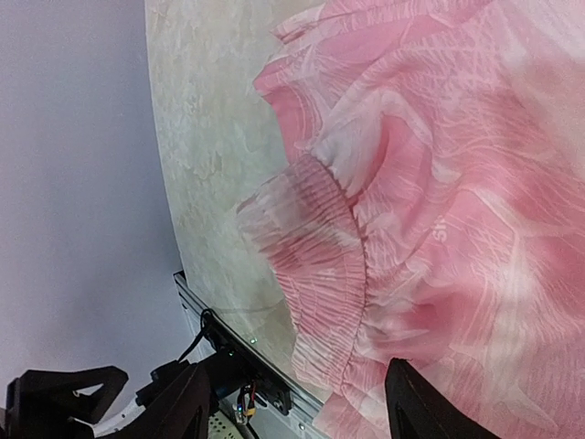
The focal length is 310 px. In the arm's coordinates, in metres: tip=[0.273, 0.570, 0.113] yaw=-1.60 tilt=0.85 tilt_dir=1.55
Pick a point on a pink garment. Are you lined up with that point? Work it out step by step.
Pink garment: pixel (419, 229)
Spot straight below the gripper: (412, 286)
Offset right in the picture: about 0.001 m
Offset up in the picture: about 0.032 m
Picture right, in the arm's axes = (cos(yaw), sin(yaw)) = (cos(-1.60), sin(-1.60)) = (-0.029, -1.000)
Picture up, in the arm's axes = (-sin(yaw), cos(yaw)) = (1.000, -0.029)
Move = offset right * picture right + offset up * picture up = 0.001 * (-0.029, -1.000) + 0.032 * (1.000, -0.029) = (0.032, -0.002) m
Goal = tip + move = (0.273, 0.570) + (0.032, -0.002) = (0.305, 0.568) m
Length of the move = sqrt(0.032^2 + (-0.002)^2) = 0.032 m
Lined up (within 0.02 m)? 0.032 >= 0.02, so no
